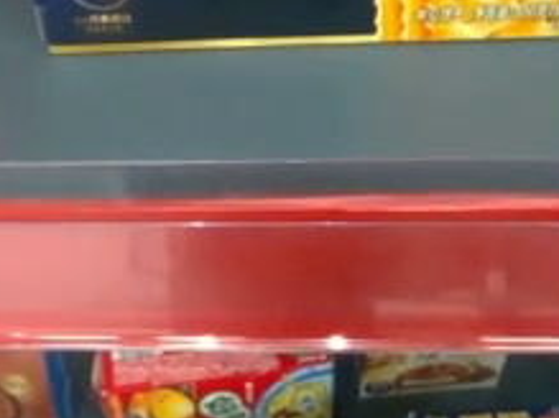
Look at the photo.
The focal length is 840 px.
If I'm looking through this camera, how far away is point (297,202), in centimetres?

About 20.4cm.

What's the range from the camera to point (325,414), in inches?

It's 22.0in away.

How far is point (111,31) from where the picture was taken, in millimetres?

Maybe 244mm.

